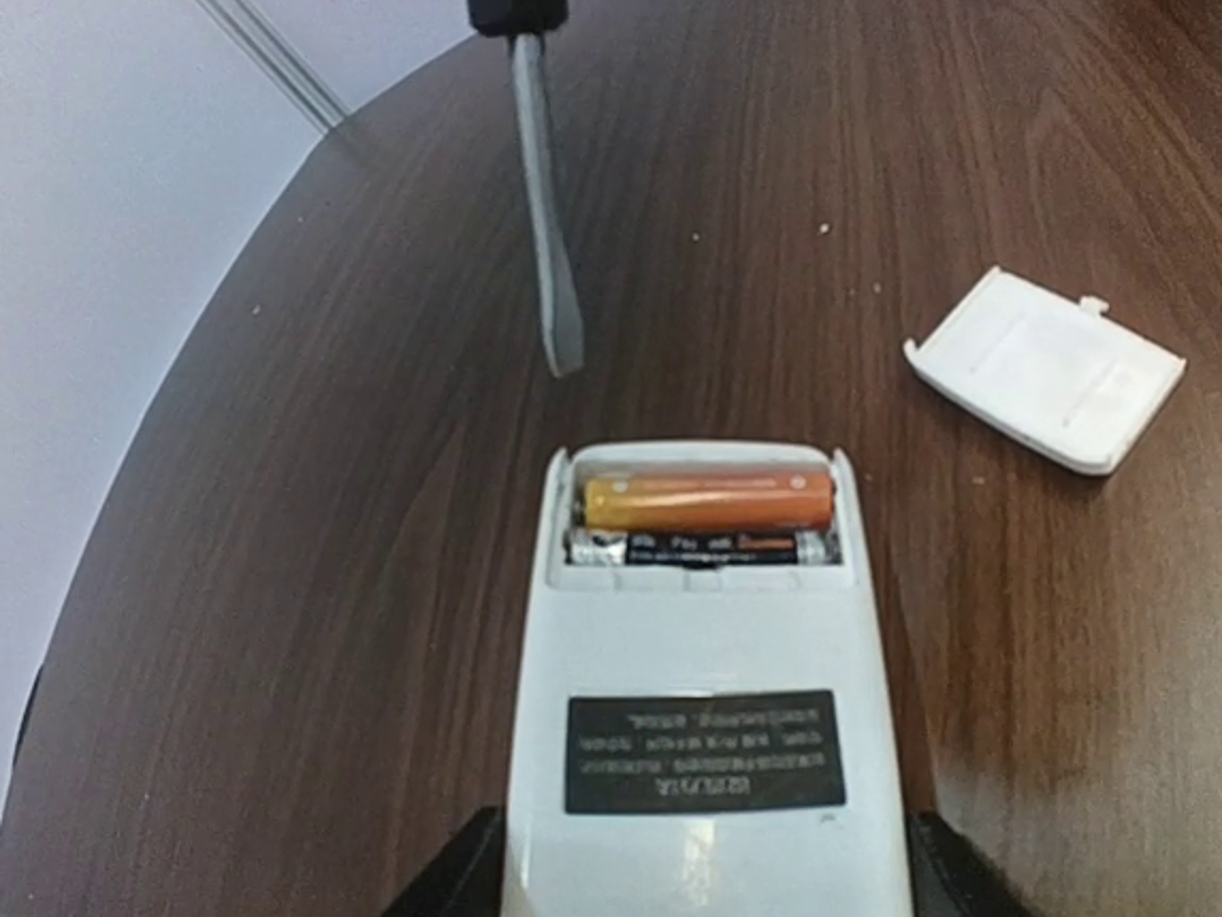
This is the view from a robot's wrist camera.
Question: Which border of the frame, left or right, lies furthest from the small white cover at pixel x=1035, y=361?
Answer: left

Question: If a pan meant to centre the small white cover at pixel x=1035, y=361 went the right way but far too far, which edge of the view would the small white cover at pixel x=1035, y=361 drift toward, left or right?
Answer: left

